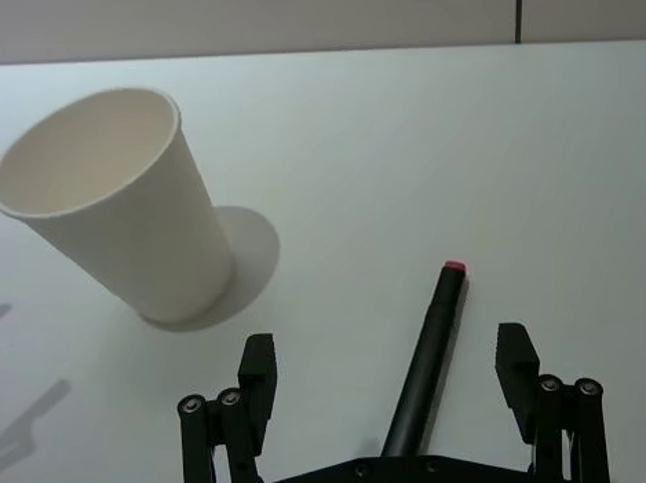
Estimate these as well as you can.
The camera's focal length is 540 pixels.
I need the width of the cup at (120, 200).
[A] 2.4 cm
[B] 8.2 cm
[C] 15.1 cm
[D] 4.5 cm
[B]
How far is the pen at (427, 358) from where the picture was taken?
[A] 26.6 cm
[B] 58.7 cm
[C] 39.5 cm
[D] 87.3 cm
[A]
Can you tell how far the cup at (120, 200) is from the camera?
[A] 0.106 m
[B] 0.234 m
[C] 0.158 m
[B]
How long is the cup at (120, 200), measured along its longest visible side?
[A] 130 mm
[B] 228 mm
[A]
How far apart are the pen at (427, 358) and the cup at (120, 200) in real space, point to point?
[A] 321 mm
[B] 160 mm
[B]
